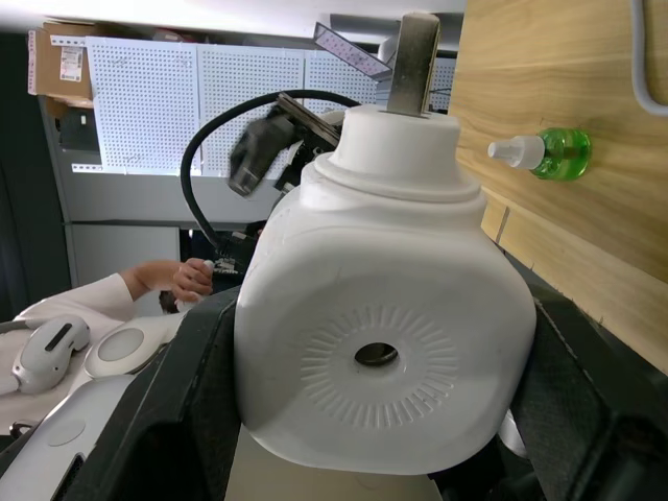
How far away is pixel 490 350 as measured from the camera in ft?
0.240

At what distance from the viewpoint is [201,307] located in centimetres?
8.0

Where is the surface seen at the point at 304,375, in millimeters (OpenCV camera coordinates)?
(-6, 24, 77)

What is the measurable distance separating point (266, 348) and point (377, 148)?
3.9 centimetres

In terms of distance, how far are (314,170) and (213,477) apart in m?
0.055

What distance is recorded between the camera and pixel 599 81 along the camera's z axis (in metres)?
0.344

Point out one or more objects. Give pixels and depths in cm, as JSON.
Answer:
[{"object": "metal plug prong", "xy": [413, 47], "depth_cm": 7.0}]

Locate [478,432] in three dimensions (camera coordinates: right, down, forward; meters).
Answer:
(0.029, 0.036, 0.080)

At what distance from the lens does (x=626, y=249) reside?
1.015 ft

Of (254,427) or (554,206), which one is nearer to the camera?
(254,427)

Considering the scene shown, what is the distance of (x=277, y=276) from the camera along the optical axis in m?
0.067

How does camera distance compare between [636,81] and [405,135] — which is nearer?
[405,135]

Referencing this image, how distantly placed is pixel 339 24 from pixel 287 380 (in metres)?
1.030

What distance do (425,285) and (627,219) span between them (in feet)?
1.053

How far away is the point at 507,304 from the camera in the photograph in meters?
0.069

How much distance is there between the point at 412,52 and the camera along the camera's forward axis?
0.071 meters

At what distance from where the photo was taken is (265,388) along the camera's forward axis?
0.077 meters

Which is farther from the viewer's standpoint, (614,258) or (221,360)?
(614,258)
